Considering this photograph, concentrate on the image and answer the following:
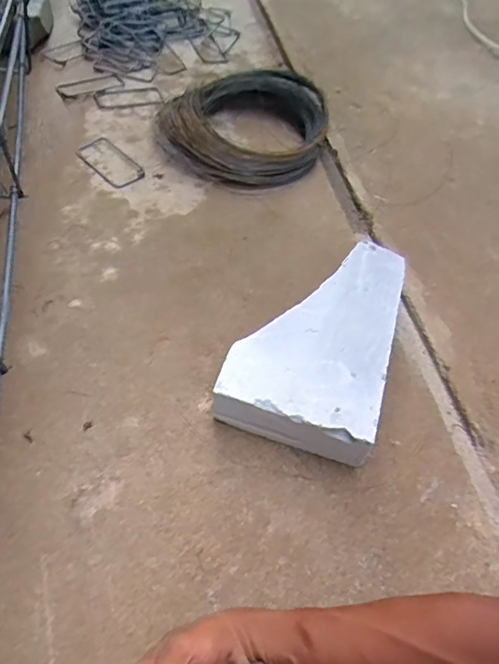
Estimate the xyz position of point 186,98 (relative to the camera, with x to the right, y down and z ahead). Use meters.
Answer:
(-0.136, -0.505, 1.071)

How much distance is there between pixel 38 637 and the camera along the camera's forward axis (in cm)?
49.6

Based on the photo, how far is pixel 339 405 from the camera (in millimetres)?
603

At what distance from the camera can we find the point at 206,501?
1.911 ft

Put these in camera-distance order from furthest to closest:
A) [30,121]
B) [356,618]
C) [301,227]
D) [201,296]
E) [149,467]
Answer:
[30,121]
[301,227]
[201,296]
[149,467]
[356,618]

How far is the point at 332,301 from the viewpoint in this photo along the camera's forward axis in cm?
71.6

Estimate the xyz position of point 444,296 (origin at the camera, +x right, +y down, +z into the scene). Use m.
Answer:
(0.332, -0.060, 0.844)

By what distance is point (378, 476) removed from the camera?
63.1cm

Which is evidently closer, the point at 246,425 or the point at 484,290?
the point at 246,425

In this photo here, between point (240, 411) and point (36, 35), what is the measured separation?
1.240 metres

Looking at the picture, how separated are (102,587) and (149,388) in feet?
0.801

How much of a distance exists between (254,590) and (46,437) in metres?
0.317

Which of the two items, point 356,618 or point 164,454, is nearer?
point 356,618

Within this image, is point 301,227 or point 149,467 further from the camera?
point 301,227

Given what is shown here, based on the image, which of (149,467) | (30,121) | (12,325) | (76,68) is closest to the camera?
(149,467)

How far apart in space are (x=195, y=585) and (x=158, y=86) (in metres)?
1.127

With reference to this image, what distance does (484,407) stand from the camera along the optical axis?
707 mm

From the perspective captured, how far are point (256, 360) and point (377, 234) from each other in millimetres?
455

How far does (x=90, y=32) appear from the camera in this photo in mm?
1316

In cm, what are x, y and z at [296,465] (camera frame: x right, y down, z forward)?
(6.0, 17.0, 63.0)

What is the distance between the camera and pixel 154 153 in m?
1.020

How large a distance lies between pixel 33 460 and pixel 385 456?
1.454ft

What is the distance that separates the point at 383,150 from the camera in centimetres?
109.3
